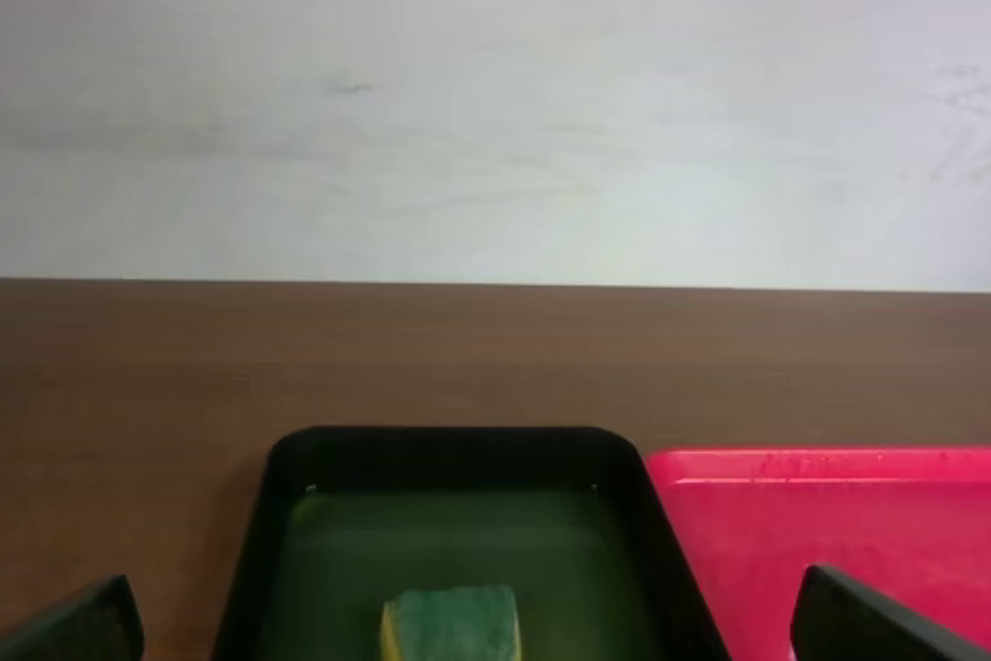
For a straight-on approach to the sponge, shift the end effector 0 inches to the left and 5 inches down.
Projected onto the approach axis, the distance from the fingertips to the sponge comes to 4 inches.
